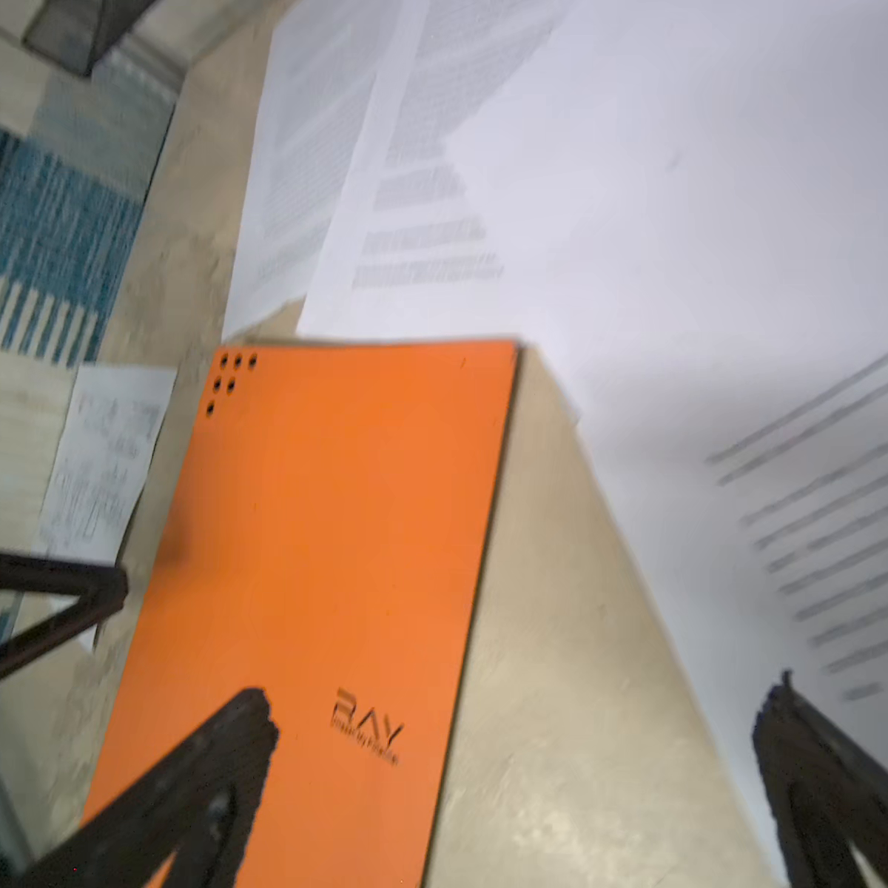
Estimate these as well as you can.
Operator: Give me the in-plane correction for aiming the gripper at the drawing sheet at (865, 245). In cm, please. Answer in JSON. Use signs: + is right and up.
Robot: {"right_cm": 10.1, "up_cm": 7.0}
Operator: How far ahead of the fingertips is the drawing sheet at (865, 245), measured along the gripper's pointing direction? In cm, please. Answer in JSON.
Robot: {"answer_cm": 8.5}
